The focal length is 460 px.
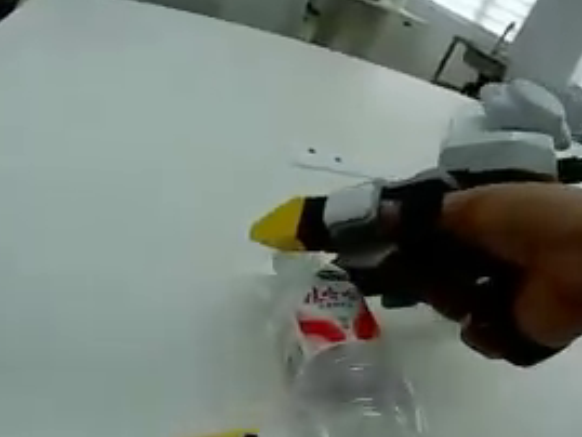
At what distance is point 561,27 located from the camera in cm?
260.6

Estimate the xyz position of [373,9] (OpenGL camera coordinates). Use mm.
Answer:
(564, 1687, -3390)

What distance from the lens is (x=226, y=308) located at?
30.6cm

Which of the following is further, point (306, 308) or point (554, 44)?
point (554, 44)

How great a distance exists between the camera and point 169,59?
2.142 feet

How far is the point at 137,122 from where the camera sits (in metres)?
0.47

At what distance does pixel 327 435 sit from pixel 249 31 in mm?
906

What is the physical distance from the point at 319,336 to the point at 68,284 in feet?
0.56

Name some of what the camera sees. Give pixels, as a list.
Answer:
- white table [22, 221]

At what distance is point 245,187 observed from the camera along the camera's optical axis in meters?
0.44

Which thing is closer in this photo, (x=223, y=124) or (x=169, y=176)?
(x=169, y=176)

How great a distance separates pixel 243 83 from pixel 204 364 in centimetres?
49.4

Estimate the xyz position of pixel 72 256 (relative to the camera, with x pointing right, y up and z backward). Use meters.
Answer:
(-0.157, -0.023, -0.294)

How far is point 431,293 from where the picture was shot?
24.8cm

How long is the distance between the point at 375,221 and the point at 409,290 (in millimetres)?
58

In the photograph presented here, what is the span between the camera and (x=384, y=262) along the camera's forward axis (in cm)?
25.0

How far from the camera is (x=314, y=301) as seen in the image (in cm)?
25.7
